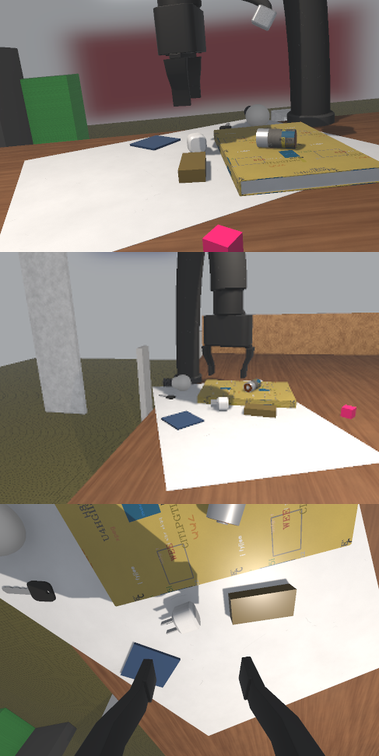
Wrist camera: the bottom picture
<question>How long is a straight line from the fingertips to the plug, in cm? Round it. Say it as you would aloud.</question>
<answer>six centimetres</answer>
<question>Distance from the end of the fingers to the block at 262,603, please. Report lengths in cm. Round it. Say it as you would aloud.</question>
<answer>ten centimetres</answer>
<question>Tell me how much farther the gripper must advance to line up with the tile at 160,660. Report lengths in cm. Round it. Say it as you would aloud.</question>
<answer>eight centimetres</answer>
